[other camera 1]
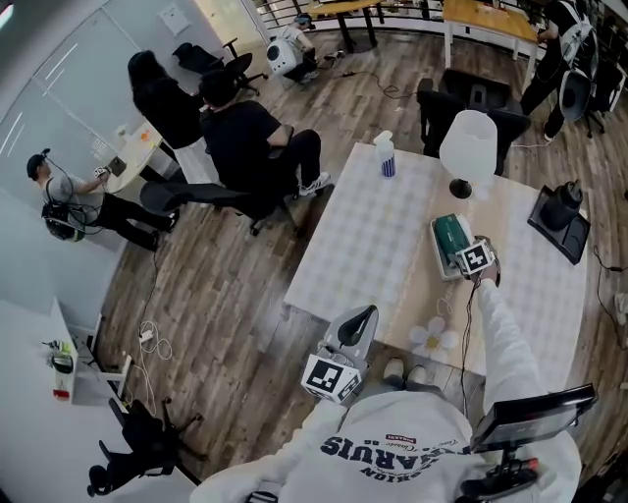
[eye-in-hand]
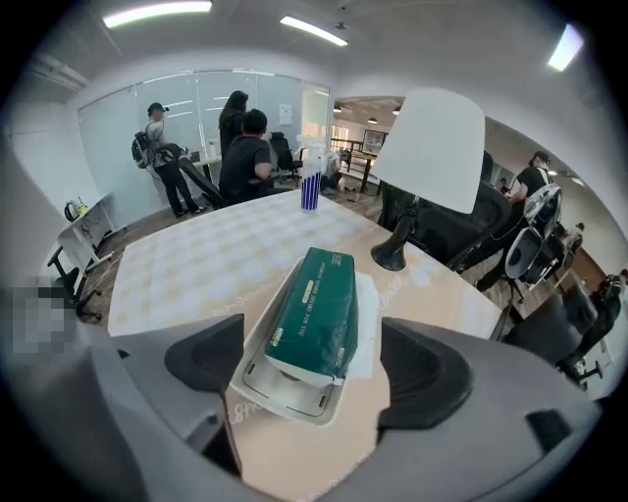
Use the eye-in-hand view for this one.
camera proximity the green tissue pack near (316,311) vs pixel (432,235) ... The green tissue pack near (316,311)
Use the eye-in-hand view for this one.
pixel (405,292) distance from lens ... 28.8 cm
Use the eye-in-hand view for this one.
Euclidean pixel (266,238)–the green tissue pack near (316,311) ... 29.5 cm
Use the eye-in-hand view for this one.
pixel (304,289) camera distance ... 17.1 cm
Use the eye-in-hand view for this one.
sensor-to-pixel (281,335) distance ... 12.8 cm
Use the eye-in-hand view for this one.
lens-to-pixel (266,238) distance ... 39.8 cm
